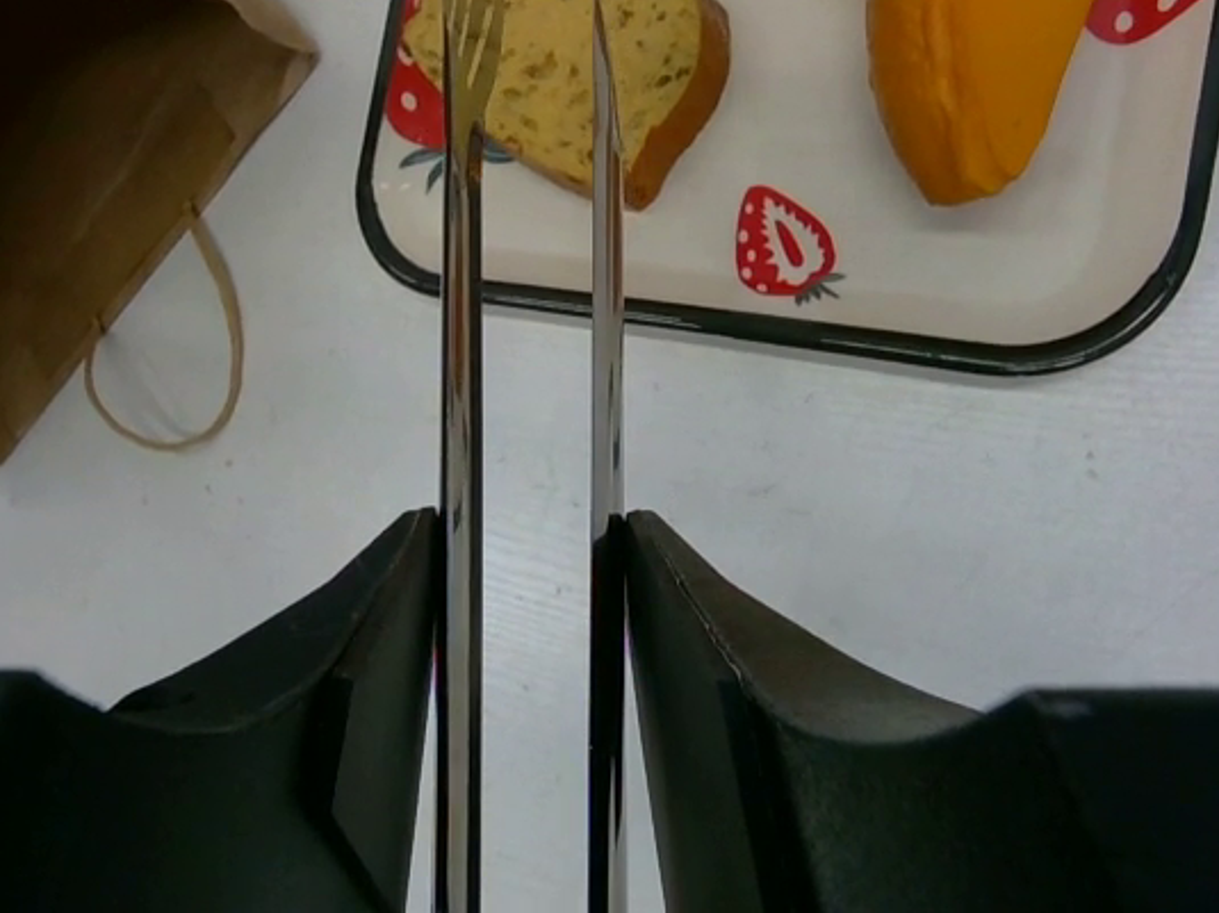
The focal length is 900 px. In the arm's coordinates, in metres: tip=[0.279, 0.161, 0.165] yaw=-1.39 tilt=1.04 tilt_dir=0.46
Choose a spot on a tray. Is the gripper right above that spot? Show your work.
Tray: pixel (1033, 281)
Going straight down, the gripper lands at: (736, 480)
Offset right in the picture ≈ 0.087 m
Offset up in the picture ≈ 0.056 m
Picture right, in the arm's axes = (cos(yaw), sin(yaw)) = (cos(-1.39), sin(-1.39)) = (0.180, -0.984)
Picture up, in the arm's axes = (-sin(yaw), cos(yaw)) = (0.984, 0.180)
Move = offset right × picture right + offset up × picture up = 0.087 × (0.180, -0.984) + 0.056 × (0.984, 0.180) = (0.071, -0.076) m
New position = tip + move = (0.279, 0.161) + (0.071, -0.076) = (0.350, 0.085) m
Length of the move = √(0.071² + (-0.076)²) = 0.104 m
Lined up (within 0.02 m)? 0.104 ≥ 0.02, so no
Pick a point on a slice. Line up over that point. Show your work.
Slice: pixel (664, 14)
Going straight down, the gripper lands at: (736, 480)
Offset right in the picture ≈ -0.014 m
Offset up in the picture ≈ 0.147 m
Picture right, in the arm's axes = (cos(yaw), sin(yaw)) = (cos(-1.39), sin(-1.39)) = (0.180, -0.984)
Picture up, in the arm's axes = (-sin(yaw), cos(yaw)) = (0.984, 0.180)
Move = offset right × picture right + offset up × picture up = -0.014 × (0.180, -0.984) + 0.147 × (0.984, 0.180) = (0.142, 0.040) m
New position = tip + move = (0.279, 0.161) + (0.142, 0.040) = (0.421, 0.201) m
Length of the move = √(0.142² + 0.040²) = 0.148 m
Lined up to begin with (within 0.02 m)? 0.148 ≥ 0.02, so no
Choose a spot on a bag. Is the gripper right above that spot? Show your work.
Bag: pixel (60, 64)
Going straight down, the gripper lands at: (736, 480)
Offset right in the picture ≈ -0.321 m
Offset up in the picture ≈ 0.199 m
Picture right, in the arm's axes = (cos(yaw), sin(yaw)) = (cos(-1.39), sin(-1.39)) = (0.180, -0.984)
Picture up, in the arm's axes = (-sin(yaw), cos(yaw)) = (0.984, 0.180)
Move = offset right × picture right + offset up × picture up = -0.321 × (0.180, -0.984) + 0.199 × (0.984, 0.180) = (0.138, 0.352) m
New position = tip + move = (0.279, 0.161) + (0.138, 0.352) = (0.417, 0.513) m
Length of the move = √(0.138² + 0.352²) = 0.378 m
Lined up (within 0.02 m)? 0.378 ≥ 0.02, so no
